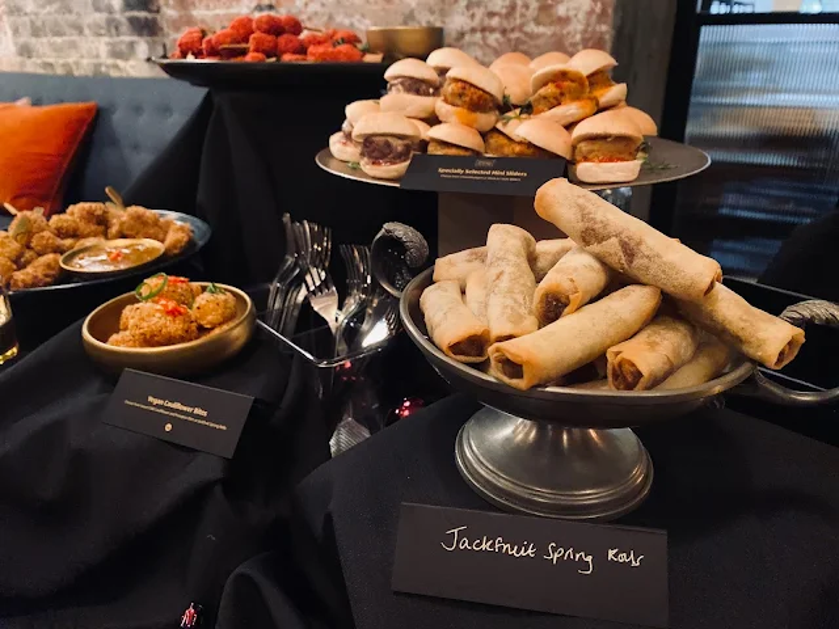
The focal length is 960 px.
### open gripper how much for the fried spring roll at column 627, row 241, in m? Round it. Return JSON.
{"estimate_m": 0.03}

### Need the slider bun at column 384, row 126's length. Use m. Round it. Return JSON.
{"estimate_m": 0.06}

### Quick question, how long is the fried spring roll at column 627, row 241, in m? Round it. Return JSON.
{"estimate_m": 0.13}

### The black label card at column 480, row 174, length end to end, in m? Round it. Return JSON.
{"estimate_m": 0.14}

